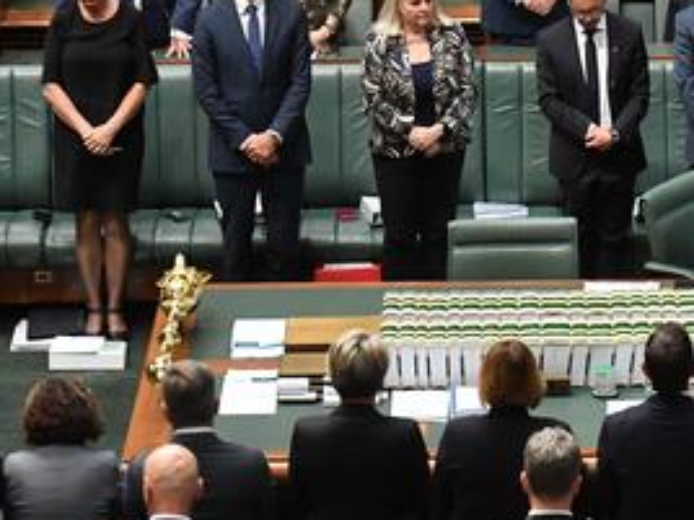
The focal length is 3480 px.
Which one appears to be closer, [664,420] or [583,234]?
[664,420]

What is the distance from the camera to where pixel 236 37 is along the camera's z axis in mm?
13209

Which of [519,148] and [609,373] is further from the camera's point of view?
[519,148]

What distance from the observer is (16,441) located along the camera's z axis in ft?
41.8

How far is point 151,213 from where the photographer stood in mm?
14228

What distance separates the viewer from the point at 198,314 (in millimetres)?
12145

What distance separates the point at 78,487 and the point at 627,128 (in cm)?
406

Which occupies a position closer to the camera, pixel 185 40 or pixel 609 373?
pixel 609 373

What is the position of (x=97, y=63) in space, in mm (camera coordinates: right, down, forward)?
(-942, -743, 13180)

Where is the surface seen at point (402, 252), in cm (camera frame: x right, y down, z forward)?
(21, -3, 1324)

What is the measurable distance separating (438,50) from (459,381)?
6.41 feet

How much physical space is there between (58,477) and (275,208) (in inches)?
149

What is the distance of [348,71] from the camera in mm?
14248

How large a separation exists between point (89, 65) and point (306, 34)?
83cm

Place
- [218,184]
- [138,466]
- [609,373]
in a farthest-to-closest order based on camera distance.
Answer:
[218,184], [609,373], [138,466]

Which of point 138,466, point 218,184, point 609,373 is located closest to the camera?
point 138,466

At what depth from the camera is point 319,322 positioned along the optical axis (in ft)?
39.1

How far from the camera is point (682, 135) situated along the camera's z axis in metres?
14.2

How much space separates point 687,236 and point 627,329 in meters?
1.50

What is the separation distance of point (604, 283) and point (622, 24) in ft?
4.72

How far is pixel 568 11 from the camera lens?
1442 centimetres

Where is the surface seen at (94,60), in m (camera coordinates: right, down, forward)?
(-0.95, -0.75, 13.18)

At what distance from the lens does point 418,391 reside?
11282 mm
